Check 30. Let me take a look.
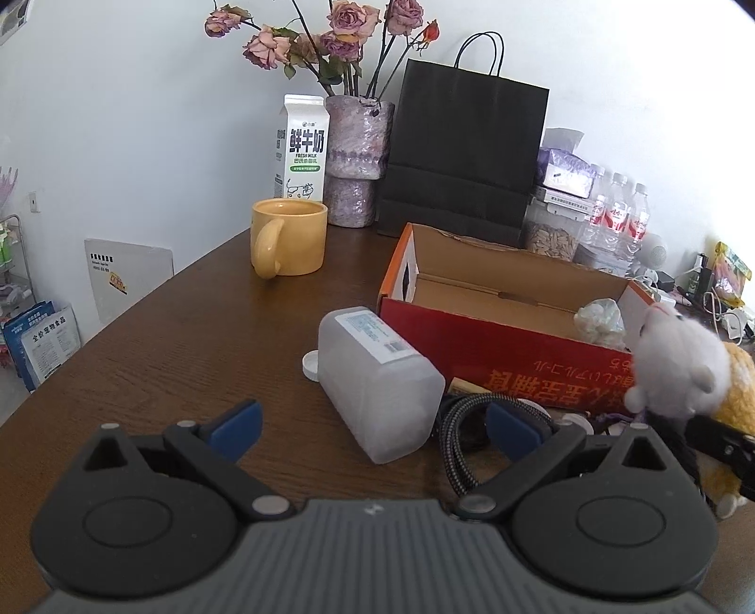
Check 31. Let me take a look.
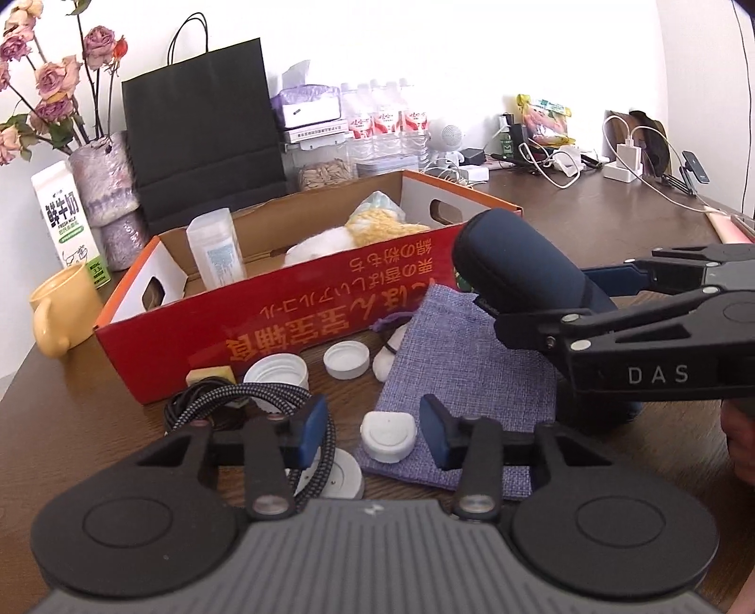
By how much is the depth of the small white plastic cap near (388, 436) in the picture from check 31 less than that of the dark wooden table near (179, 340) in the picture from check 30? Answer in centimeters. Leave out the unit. 11.2
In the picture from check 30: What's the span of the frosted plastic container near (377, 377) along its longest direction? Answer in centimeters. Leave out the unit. 10.0
